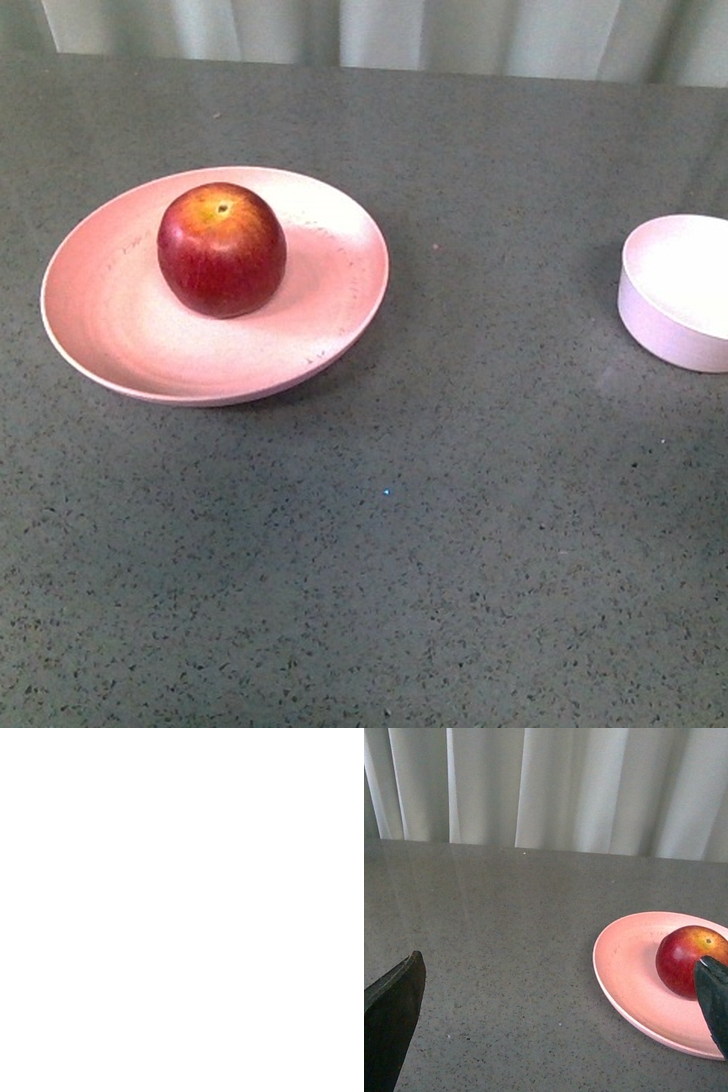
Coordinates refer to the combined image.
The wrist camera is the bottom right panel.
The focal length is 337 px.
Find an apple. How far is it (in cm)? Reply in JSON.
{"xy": [686, 956], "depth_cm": 35.5}
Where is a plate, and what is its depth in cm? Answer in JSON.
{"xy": [627, 970], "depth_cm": 41.9}
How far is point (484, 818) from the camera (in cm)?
73.3
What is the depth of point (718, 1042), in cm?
8.9
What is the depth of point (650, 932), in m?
0.479
